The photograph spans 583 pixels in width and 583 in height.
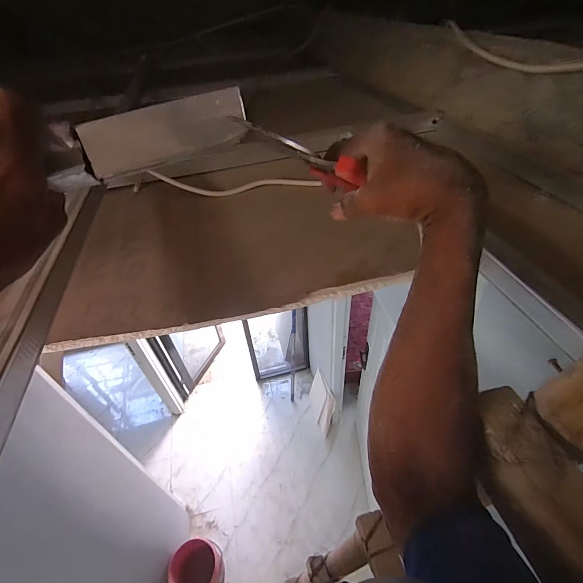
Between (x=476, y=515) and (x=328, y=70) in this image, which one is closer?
(x=476, y=515)

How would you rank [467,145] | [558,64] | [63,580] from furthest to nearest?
[63,580] > [467,145] > [558,64]

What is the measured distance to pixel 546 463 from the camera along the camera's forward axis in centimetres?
22.1

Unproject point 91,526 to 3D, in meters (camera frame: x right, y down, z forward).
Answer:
(-1.068, 1.255, 1.714)

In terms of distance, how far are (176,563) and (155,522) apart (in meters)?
0.39

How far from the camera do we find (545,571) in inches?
8.46

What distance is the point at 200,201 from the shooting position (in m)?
0.57

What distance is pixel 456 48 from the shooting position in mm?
634

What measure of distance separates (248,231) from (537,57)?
52.9 cm

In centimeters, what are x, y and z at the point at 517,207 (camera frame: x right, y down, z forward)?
(36.1, -13.4, 51.2)

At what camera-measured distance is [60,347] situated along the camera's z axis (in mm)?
369

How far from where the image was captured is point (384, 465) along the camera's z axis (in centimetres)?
25.1

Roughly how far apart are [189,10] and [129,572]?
140.72 inches

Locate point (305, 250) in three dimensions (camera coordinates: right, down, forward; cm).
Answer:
(2.1, -6.2, 48.2)

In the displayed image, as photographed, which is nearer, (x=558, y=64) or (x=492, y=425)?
(x=492, y=425)

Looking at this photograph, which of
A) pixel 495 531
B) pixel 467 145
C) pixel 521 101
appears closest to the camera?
pixel 495 531

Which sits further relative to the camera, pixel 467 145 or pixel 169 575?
pixel 169 575

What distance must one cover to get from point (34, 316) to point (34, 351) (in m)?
0.03

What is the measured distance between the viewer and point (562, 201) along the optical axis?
440mm

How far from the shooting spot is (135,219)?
0.53m

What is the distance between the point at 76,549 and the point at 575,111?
251.3cm

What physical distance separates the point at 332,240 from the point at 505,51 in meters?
0.46

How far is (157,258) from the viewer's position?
46.7 centimetres
